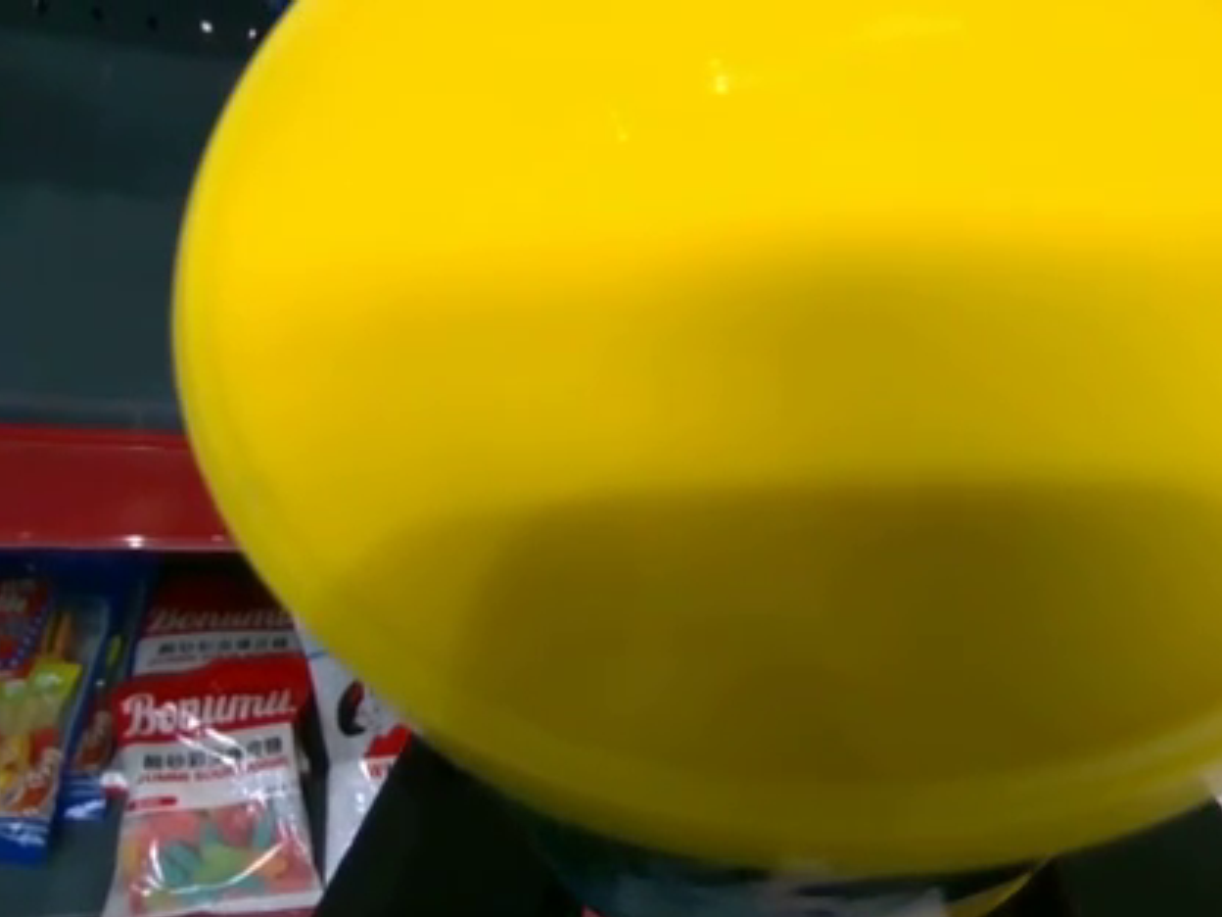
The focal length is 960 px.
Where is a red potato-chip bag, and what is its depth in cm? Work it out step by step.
Location: (215, 856)
Opposite edges: (200, 669), (212, 912)
Size in pixels = √((212 - 200)² + (912 - 669)²) = 243 px
Physical size ≈ 16.3 cm
Distance from the camera = focal length · physical size / size in pixels = 960 · 16.3 / 243 = 64.4 cm
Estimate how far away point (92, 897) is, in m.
0.599
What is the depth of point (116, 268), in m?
0.363
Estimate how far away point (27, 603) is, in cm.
68.2
